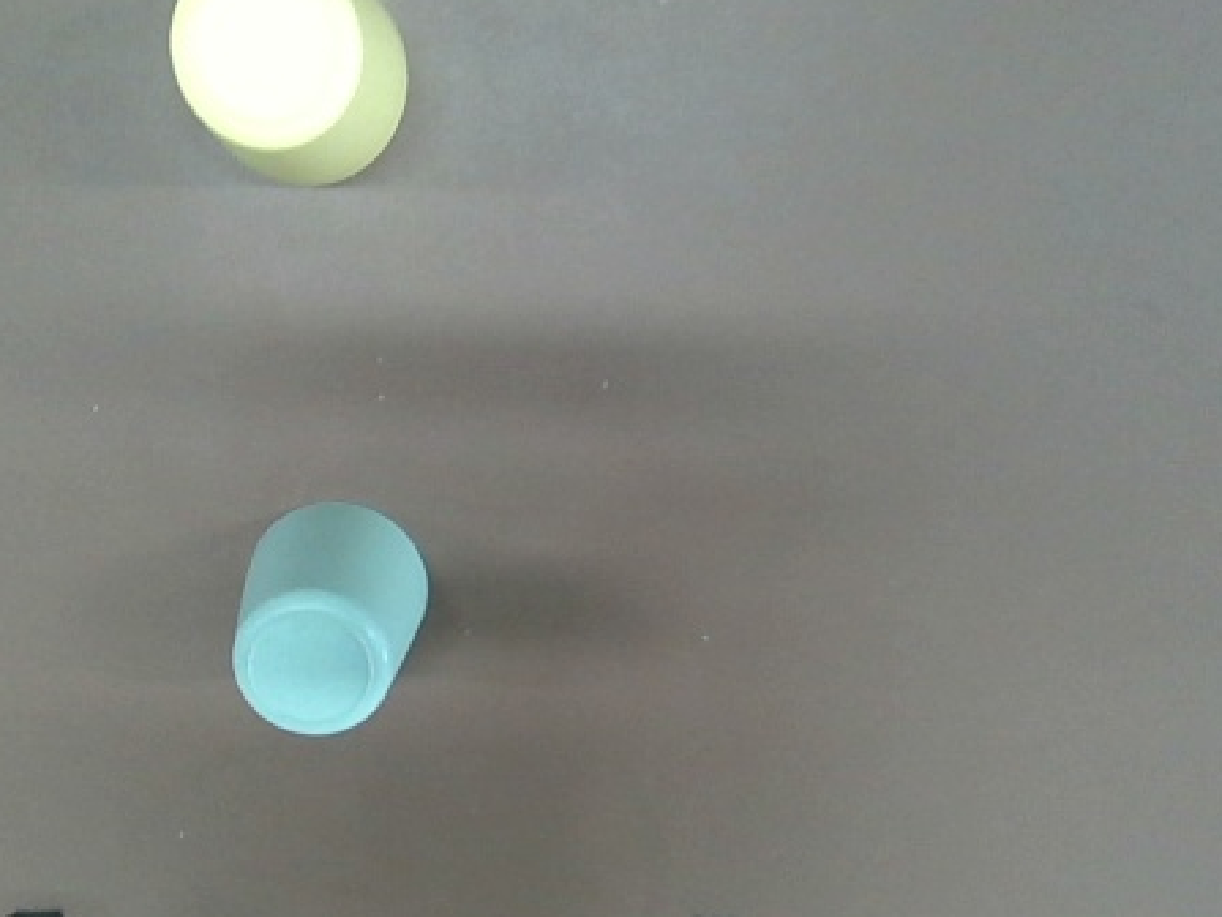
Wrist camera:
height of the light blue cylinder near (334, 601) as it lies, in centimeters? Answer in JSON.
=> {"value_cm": 8.3}
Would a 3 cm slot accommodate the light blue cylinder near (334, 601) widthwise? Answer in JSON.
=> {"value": false}
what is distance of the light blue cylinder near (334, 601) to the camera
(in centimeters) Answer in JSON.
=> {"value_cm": 36.5}
